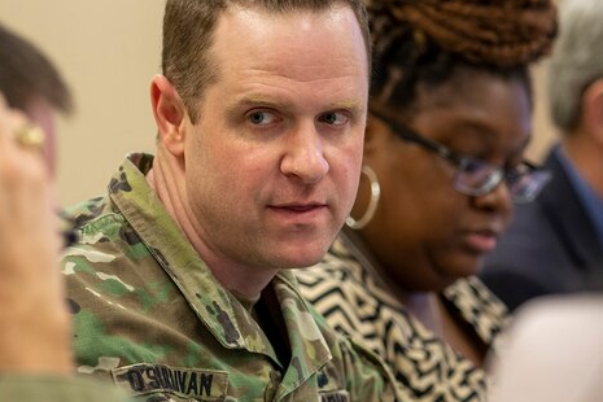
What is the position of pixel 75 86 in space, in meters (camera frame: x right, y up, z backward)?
(-0.64, 0.33, -9.42)

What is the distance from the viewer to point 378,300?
5.92 meters

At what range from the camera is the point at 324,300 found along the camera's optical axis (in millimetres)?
5714

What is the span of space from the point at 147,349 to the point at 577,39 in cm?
367

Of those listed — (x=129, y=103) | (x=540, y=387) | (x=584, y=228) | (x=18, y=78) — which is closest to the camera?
(x=540, y=387)

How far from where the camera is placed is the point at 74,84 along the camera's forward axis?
30.6ft

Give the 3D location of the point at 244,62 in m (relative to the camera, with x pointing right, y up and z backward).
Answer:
(-0.08, 0.20, -4.73)

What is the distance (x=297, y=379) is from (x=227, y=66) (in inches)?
18.1

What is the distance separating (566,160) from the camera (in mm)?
7785

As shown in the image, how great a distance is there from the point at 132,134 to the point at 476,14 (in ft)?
11.2

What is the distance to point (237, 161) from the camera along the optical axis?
4728 mm

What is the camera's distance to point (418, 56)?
21.1 ft

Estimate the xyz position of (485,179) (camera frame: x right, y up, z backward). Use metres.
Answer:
(0.35, 0.04, -6.35)

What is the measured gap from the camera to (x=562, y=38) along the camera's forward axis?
26.3 ft

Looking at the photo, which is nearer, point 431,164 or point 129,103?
point 431,164

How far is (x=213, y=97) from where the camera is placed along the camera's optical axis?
4.76m

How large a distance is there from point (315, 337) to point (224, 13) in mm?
519

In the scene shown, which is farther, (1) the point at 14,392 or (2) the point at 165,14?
(2) the point at 165,14

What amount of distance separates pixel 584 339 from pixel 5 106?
2.18 feet

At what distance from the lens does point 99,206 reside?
15.9ft

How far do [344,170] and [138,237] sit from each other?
37 cm

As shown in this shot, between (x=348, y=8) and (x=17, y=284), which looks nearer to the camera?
(x=17, y=284)

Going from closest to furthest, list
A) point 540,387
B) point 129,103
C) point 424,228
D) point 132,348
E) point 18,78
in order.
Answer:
1. point 540,387
2. point 18,78
3. point 132,348
4. point 424,228
5. point 129,103
